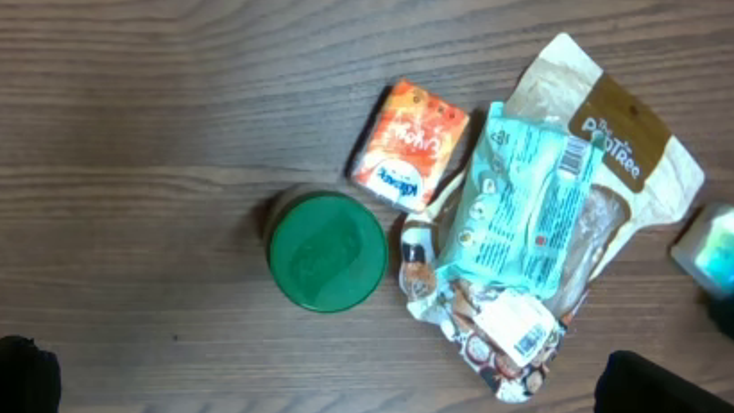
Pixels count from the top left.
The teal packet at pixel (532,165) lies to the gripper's right.
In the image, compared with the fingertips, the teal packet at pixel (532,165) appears higher.
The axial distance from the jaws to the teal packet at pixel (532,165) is 26.6 cm.
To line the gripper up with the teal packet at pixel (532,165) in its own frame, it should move 13.5 cm right and 8.9 cm down.
